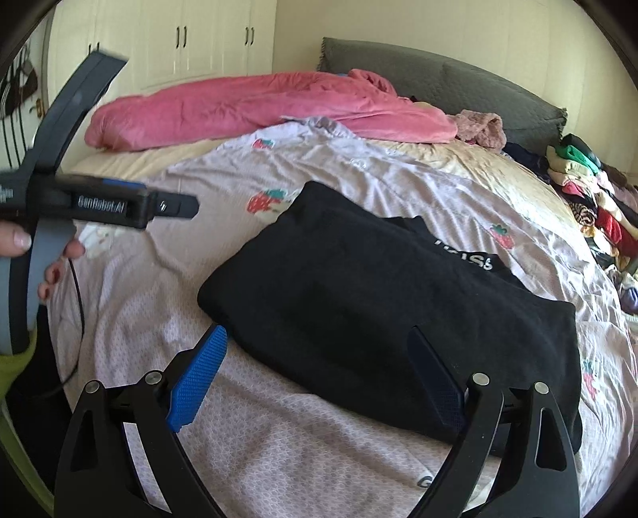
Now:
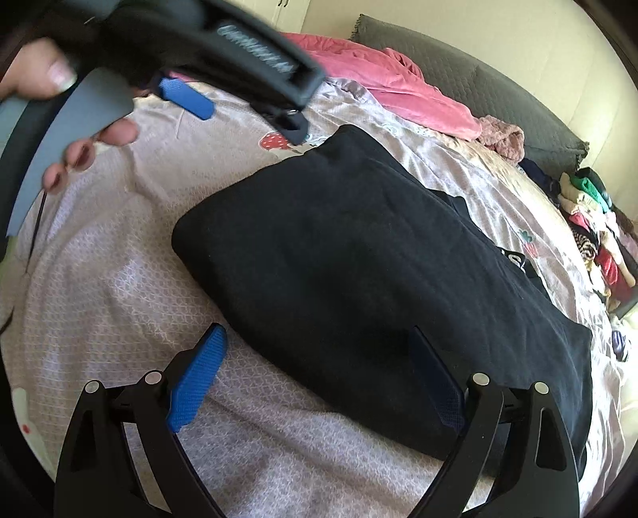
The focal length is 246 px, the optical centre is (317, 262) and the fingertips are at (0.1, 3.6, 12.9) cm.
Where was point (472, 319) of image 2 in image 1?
[413, 324]
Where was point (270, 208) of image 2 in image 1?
[257, 272]
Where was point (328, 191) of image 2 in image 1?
[295, 248]
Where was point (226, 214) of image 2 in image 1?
[229, 279]
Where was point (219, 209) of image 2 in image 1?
[224, 275]
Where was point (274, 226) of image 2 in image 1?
[260, 283]
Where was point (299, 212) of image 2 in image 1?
[276, 270]
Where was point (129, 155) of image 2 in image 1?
[147, 235]
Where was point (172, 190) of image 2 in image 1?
[188, 262]
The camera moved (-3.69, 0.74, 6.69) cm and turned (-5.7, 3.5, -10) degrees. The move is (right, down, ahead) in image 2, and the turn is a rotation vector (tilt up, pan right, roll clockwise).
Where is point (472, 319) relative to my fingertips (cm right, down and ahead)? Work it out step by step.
Match in image 1: (413, 324)
Lens distortion: too large to triangulate
Estimated depth ≈ 12.7 cm
Right of the camera ≈ 9.7 cm
Down from the camera ≈ 3.6 cm
Offset = (right, down, depth) - fingertips = (9.7, 3.6, 12.7) - (0.1, 3.6, 12.9) = (9.6, 0.0, -0.2) cm
If I closed now, would that point be between the fingertips? no
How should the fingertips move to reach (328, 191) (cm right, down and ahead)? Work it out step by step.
Match in image 1: (295, 248)
Lens distortion: small
Without the rotation = (295, 248) rotated by (5.7, -3.5, 10) degrees = (284, 218)
Shift in x = 284 - 328 = -44 px
Pixels from centre = 284 - 317 = -33 px
Depth = (focal length × move right - pixels from centre × move ahead) / shift = (246 × (-3.69) - (-33) × 6.69) / (-44) = (-907.74 - (-220.77)) / (-44) = -686.97 / (-44) = 15.6 cm
Right of the camera = (x - centre x) × depth / focal length = (328 - 317) × 15.6 / 246 = 0.7 cm
Down from the camera = (y - centre y) × depth / focal length = (191 - 262) × 15.6 / 246 = -4.5 cm
Offset = (right, down, depth) - fingertips = (0.7, -4.5, 15.6) - (0.1, 3.6, 12.9) = (0.6, -8.1, 2.7) cm
If I closed now, would that point be between the fingertips? no
